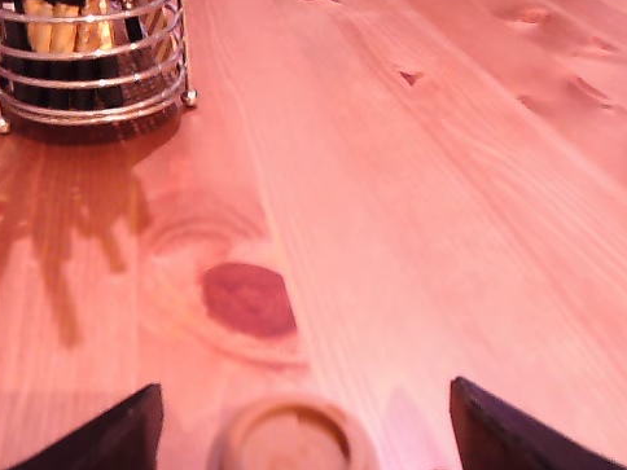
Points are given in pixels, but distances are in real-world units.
Straight-line distance, the point at x=543, y=17 to the point at x=520, y=88: 124 mm.
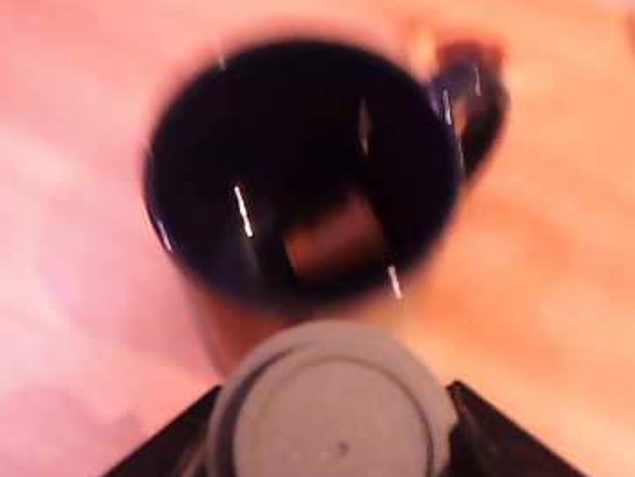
Straight-line distance, the point at x=329, y=344 to the coffee capsule at pixel x=337, y=440: 13 mm.
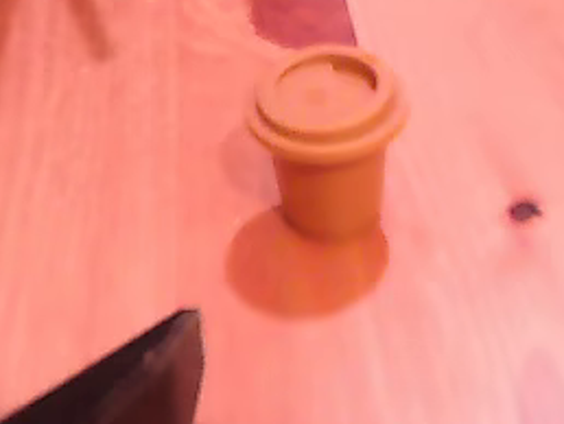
Straight-line distance, the point at x=342, y=320 to the coffee capsule at pixel x=331, y=140: 34 mm.
